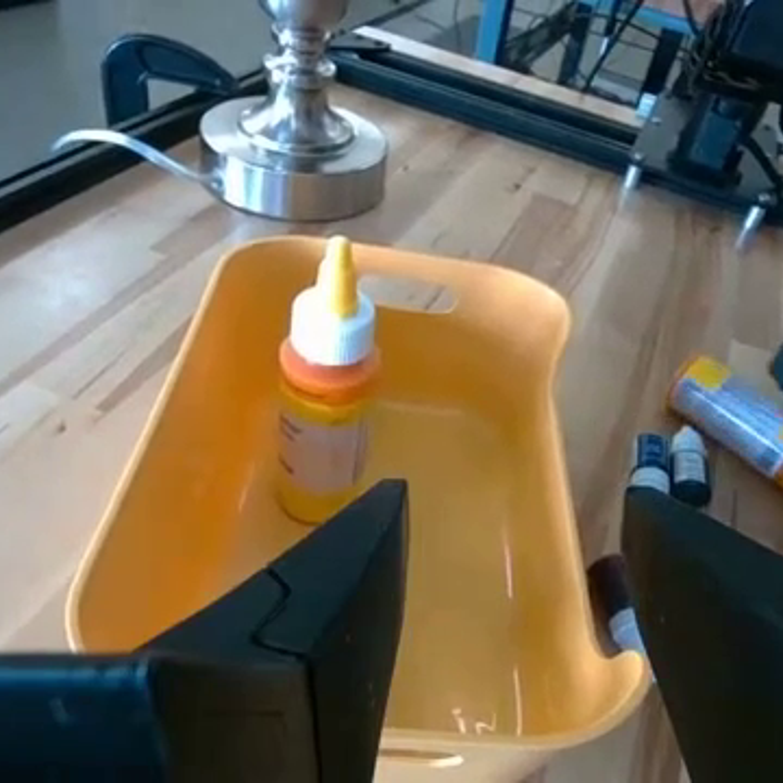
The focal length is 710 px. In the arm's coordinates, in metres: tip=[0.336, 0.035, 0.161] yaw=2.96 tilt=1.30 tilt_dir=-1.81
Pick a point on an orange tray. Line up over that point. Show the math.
Orange tray: pixel (507, 692)
Spot straight below the gripper: (443, 757)
Offset right in the image ≈ 0.035 m
Offset up in the image ≈ 0.061 m
Image right, in the arm's axes = (cos(yaw), sin(yaw)) = (cos(2.96), sin(2.96)) = (-0.984, 0.181)
Image up, in the arm's axes = (-sin(yaw), cos(yaw)) = (-0.181, -0.984)
Move = offset right × image right + offset up × image up = 0.035 × (-0.984, 0.181) + 0.061 × (-0.181, -0.984) = (-0.045, -0.054) m
Goal = tip + move = (0.336, 0.035) + (-0.045, -0.054) = (0.291, -0.019) m
Length of the move = √((-0.045)² + (-0.054)²) = 0.070 m
Lined up before the move (within 0.02 m)? 0.070 ≥ 0.02, so no
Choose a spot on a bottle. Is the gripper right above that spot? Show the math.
Bottle: pixel (327, 357)
Spot straight below the gripper: (443, 757)
Offset right in the image ≈ -0.045 m
Offset up in the image ≈ 0.117 m
Image right, in the arm's axes = (cos(yaw), sin(yaw)) = (cos(2.96), sin(2.96)) = (-0.984, 0.181)
Image up, in the arm's axes = (-sin(yaw), cos(yaw)) = (-0.181, -0.984)
Move = offset right × image right + offset up × image up = -0.045 × (-0.984, 0.181) + 0.117 × (-0.181, -0.984) = (0.023, -0.123) m
Goal = tip + move = (0.336, 0.035) + (0.023, -0.123) = (0.359, -0.088) m
Length of the move = √(0.023² + (-0.123)²) = 0.125 m
Lined up (within 0.02 m)? 0.125 ≥ 0.02, so no
